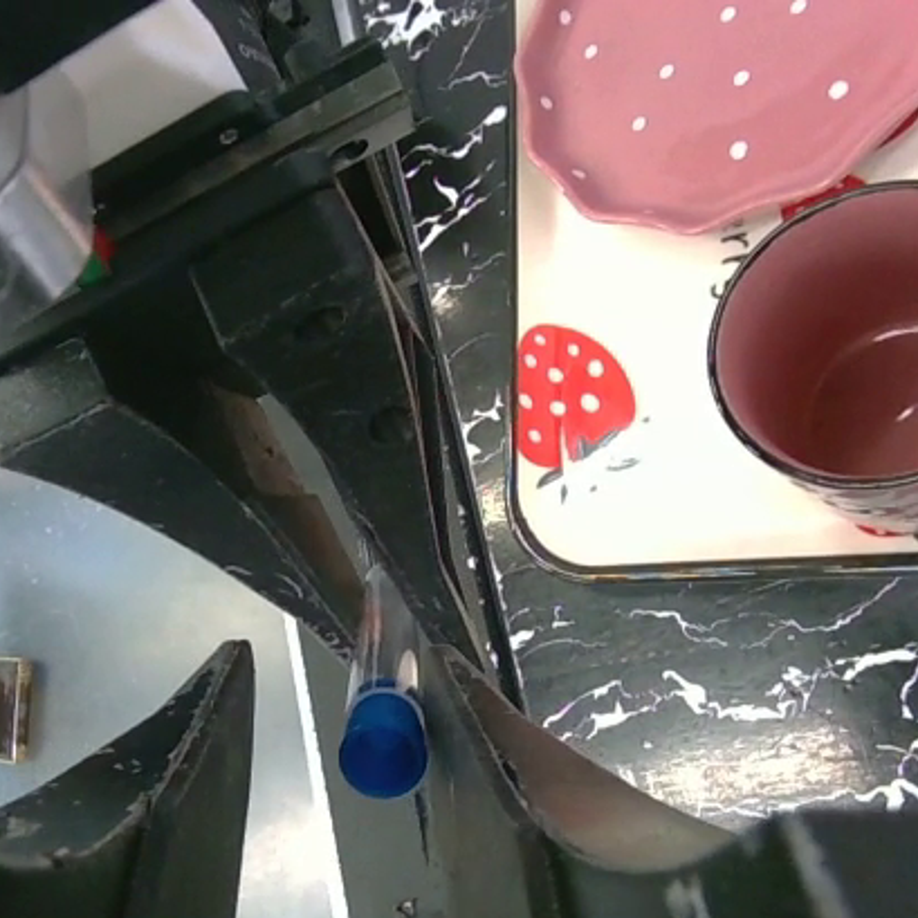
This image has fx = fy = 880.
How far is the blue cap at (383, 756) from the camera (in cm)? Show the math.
Real span: about 1.7 cm
Edges: (383, 687), (383, 797)
Apparent span = 797 - 687 = 110 px
Depth = focal length * real span / apparent span = 880 * 1.7 / 110 = 13.6 cm
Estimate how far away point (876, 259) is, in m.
0.266
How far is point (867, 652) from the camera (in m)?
0.338
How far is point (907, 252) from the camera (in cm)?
26.1
